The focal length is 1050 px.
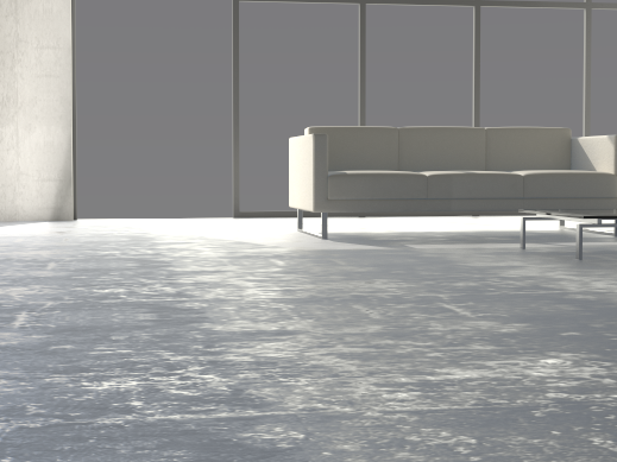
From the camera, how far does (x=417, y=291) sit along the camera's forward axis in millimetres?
3427

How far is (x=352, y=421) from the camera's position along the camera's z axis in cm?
168

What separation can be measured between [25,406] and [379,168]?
4.92m

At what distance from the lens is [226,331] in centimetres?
257

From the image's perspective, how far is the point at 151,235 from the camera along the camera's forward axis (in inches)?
244

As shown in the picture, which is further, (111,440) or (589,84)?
(589,84)

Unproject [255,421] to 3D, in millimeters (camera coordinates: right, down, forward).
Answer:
(-85, 301, 1672)

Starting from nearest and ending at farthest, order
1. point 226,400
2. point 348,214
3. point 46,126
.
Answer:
1. point 226,400
2. point 46,126
3. point 348,214

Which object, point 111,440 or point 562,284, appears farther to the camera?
point 562,284

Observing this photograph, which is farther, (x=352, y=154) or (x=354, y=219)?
(x=354, y=219)

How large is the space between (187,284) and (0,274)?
80 centimetres

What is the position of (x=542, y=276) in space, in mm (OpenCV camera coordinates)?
(861, 165, 3926)

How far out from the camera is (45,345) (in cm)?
237

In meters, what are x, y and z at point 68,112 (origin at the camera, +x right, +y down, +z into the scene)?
(-1.82, -0.90, 7.90)

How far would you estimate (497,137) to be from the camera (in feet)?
21.9

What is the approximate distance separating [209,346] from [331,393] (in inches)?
21.9

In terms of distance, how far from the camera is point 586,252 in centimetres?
503

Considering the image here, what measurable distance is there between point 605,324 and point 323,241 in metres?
3.08

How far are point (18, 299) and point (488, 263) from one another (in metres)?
2.07

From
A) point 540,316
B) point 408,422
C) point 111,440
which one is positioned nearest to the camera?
point 111,440

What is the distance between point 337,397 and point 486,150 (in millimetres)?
5009

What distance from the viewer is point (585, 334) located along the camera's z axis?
101 inches

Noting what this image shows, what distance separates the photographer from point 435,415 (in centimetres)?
172
